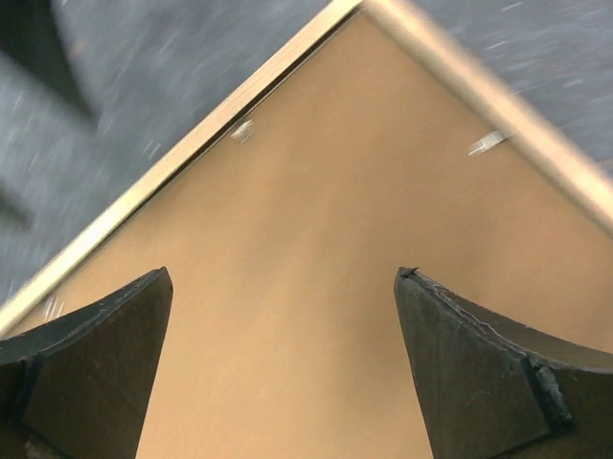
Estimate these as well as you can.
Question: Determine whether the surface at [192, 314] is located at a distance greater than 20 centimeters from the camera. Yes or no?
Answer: yes

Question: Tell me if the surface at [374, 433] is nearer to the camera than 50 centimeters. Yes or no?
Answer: yes

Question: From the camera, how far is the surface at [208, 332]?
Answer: 28.4 centimeters

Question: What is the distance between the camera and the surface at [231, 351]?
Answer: 27.8 centimeters

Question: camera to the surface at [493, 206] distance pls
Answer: 25.2 centimeters

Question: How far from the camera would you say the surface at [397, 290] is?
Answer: 14.9 centimeters

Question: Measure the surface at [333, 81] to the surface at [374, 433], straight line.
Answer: 22.5 centimeters

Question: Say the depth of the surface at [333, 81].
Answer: 27.8 centimeters

